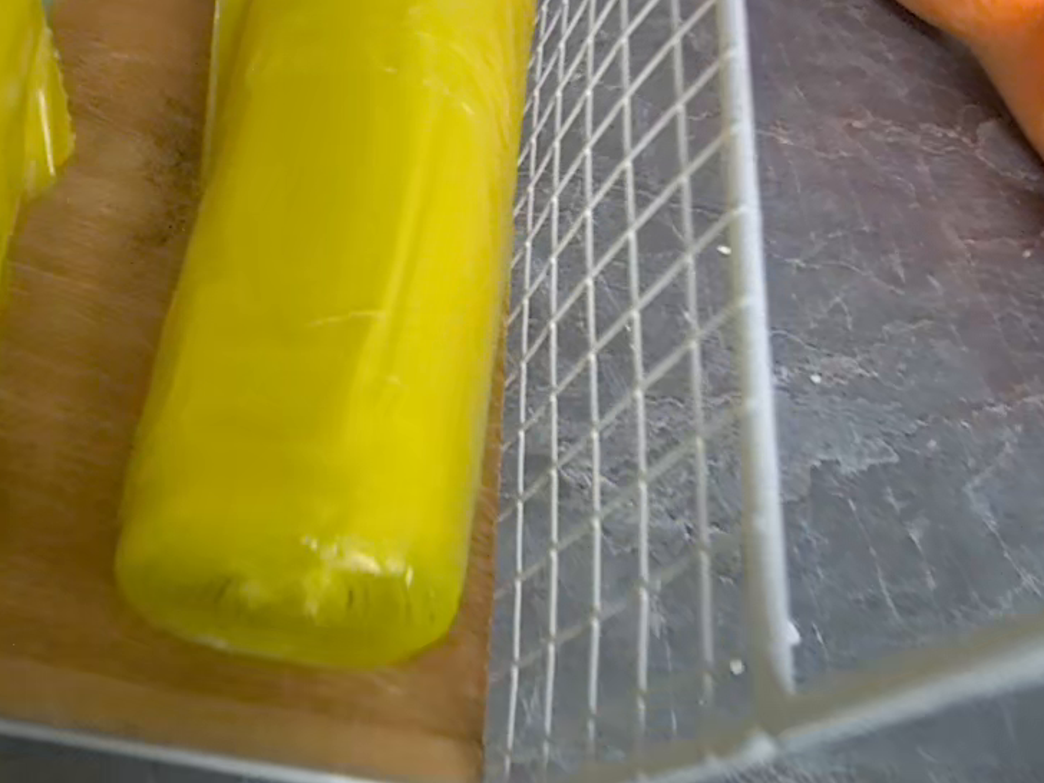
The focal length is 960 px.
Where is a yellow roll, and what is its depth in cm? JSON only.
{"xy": [310, 445], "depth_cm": 11.3}
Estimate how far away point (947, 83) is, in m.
0.319
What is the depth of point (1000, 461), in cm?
25.0
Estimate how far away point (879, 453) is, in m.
0.233
